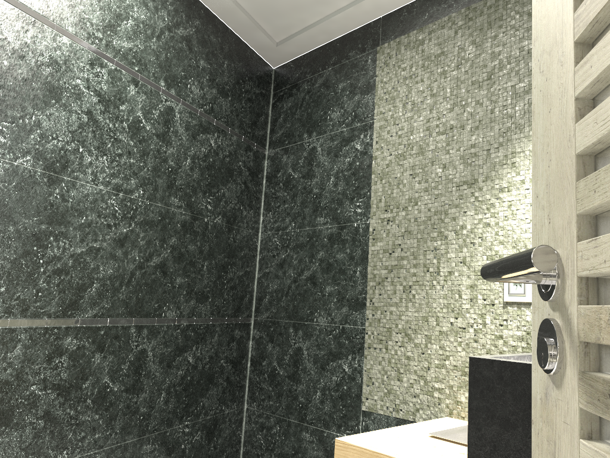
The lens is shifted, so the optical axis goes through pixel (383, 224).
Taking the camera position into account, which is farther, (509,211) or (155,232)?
(155,232)

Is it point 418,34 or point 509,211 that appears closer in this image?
point 509,211

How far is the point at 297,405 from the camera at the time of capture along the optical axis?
294 cm

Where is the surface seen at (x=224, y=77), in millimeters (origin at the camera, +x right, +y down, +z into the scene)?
(-938, -870, 3079)

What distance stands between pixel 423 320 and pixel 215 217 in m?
1.38

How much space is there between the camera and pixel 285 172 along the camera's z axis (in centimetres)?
336

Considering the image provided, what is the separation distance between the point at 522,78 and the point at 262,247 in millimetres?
1986

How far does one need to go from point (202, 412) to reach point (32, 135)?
5.54 ft

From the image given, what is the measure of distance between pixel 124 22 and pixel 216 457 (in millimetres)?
2346

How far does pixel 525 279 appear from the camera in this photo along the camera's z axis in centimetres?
60

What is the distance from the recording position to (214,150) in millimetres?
2982

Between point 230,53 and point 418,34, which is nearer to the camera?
point 418,34

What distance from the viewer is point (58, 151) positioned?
79.6 inches

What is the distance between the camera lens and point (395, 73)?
2779 mm

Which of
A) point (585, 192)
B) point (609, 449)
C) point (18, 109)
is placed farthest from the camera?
point (18, 109)

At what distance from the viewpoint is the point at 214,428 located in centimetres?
298

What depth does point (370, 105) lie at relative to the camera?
9.48 ft

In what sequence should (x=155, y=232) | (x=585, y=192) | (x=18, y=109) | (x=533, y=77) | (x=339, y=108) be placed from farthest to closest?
(x=339, y=108)
(x=155, y=232)
(x=18, y=109)
(x=533, y=77)
(x=585, y=192)

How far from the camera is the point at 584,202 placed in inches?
21.2

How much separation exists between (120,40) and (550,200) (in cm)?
231

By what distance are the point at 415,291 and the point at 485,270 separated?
1896mm

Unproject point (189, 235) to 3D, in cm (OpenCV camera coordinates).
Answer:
(-103, 6, 278)

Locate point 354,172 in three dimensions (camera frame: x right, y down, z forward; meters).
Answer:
(-0.16, -0.29, 2.90)
